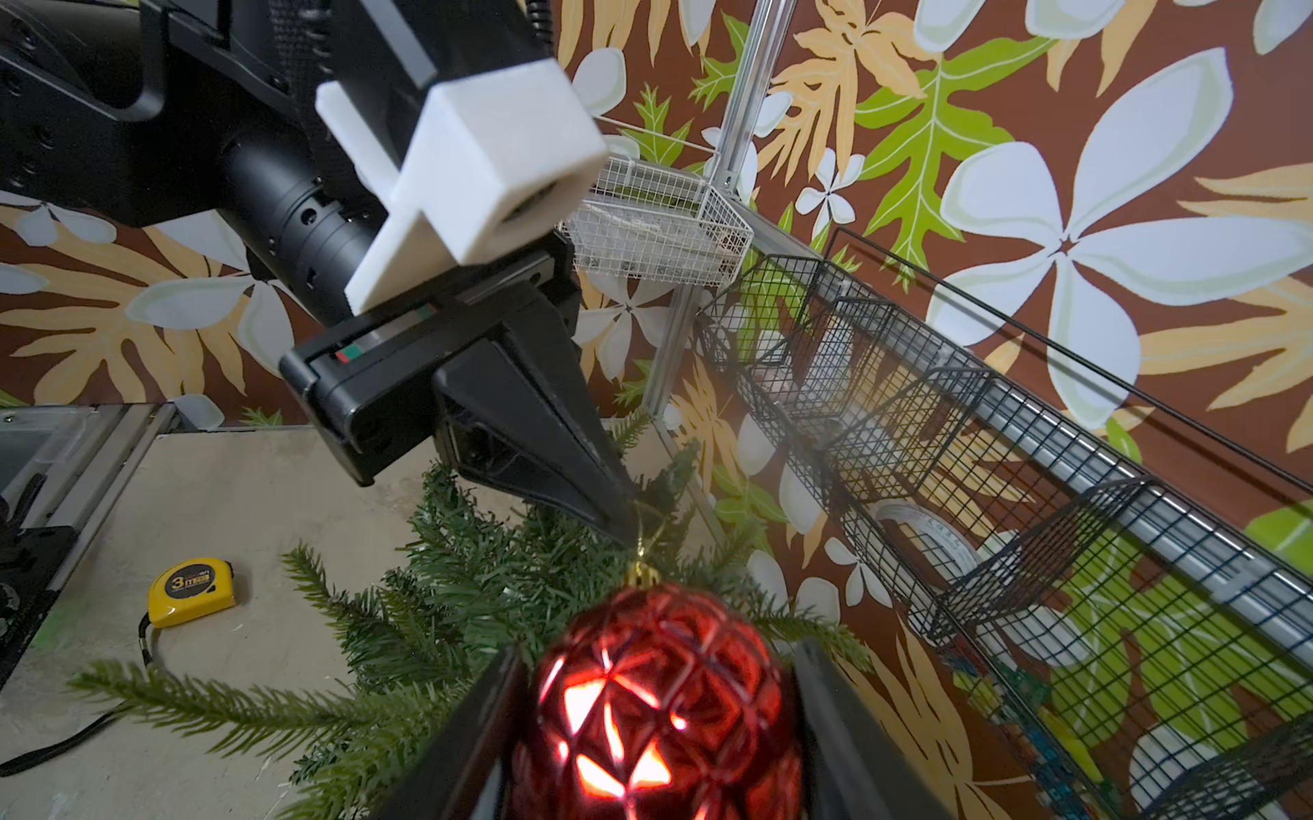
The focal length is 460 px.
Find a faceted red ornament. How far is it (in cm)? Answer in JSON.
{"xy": [663, 736], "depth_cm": 7.0}
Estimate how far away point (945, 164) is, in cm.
42.3
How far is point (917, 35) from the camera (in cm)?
44.7
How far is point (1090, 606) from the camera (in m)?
0.337
